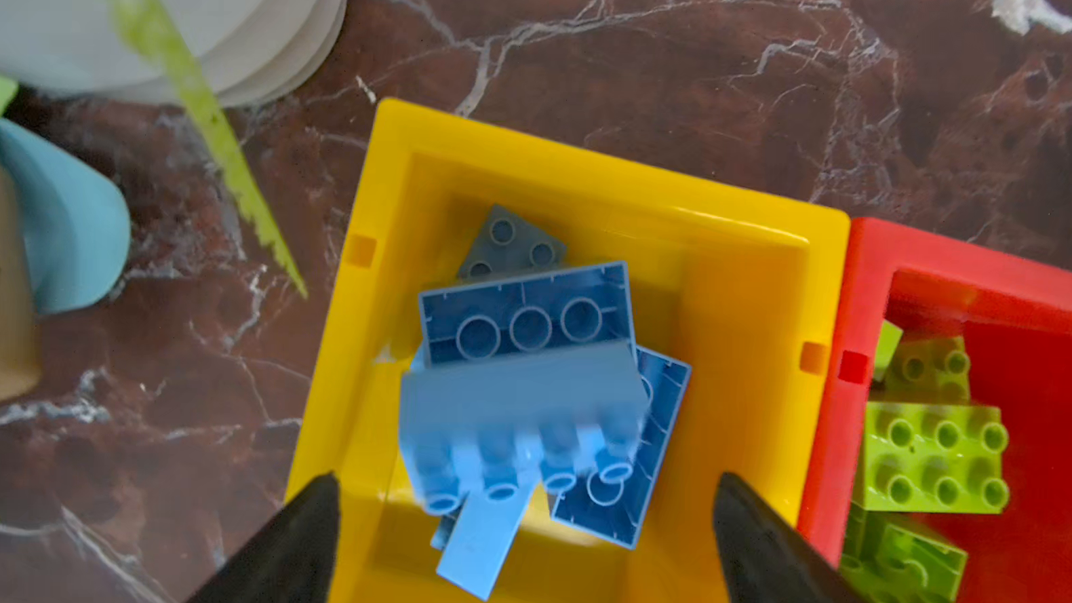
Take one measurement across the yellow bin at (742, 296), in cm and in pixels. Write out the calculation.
Physical size ≈ 12.1 cm
Edge pixels: (317, 364), (805, 477)
Size in the image = √((805 − 317)² + (477 − 364)²) = 501 px
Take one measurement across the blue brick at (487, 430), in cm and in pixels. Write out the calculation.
Physical size ≈ 5.8 cm
Edge pixels: (400, 447), (648, 400)
Size in the image = √((648 − 400)² + (447 − 400)²) = 252 px
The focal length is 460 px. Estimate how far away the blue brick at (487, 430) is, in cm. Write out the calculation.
Depth = focal length × physical size / size in the image = 460 × 5.8 / 252 = 10.6 cm
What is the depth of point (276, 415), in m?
0.18
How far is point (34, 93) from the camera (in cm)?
18.2
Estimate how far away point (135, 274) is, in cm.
18.3
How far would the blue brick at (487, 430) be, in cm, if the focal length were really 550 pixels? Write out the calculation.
Depth = focal length × physical size / size in the image = 550 × 5.8 / 252 = 12.7 cm
